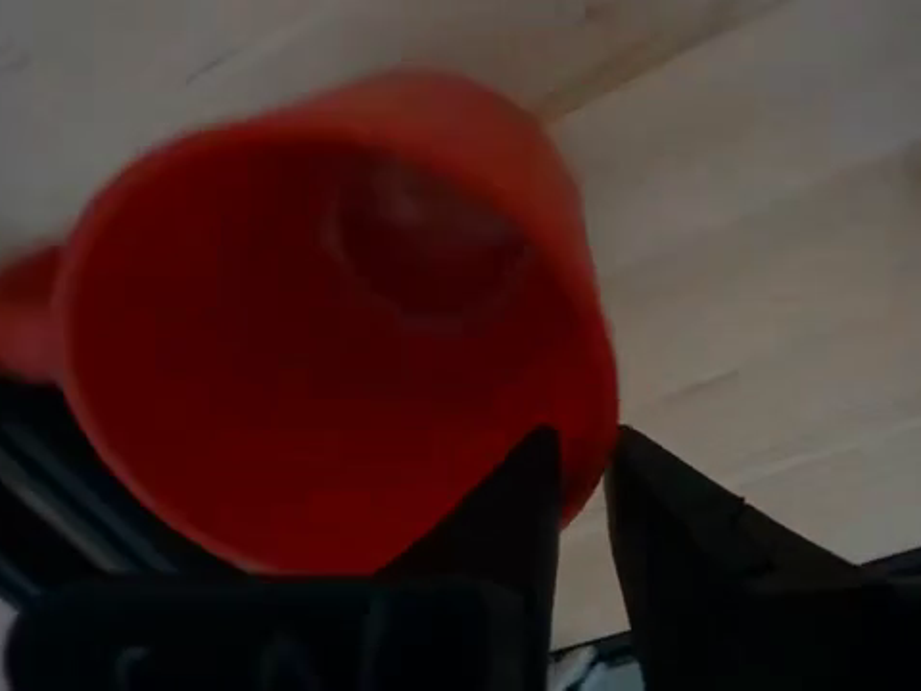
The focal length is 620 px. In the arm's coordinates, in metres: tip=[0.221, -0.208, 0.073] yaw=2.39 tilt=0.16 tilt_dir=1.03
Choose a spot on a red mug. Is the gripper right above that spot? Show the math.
Red mug: at (373, 190)
Spot straight below the gripper: (554, 280)
Offset right in the picture ≈ -0.047 m
Offset up in the picture ≈ 0.030 m
Picture right, in the arm's axes = (cos(yaw), sin(yaw)) = (cos(2.39), sin(2.39)) = (-0.731, 0.683)
Picture up, in the arm's axes = (-sin(yaw), cos(yaw)) = (-0.683, -0.731)
Move = offset right × picture right + offset up × picture up = -0.047 × (-0.731, 0.683) + 0.030 × (-0.683, -0.731) = (0.014, -0.054) m
Target = tip + move = (0.221, -0.208) + (0.014, -0.054) = (0.235, -0.262) m
Length of the move = √(0.014² + (-0.054)²) = 0.056 m
Lined up (within 0.02 m)? 0.056 ≥ 0.02, so no
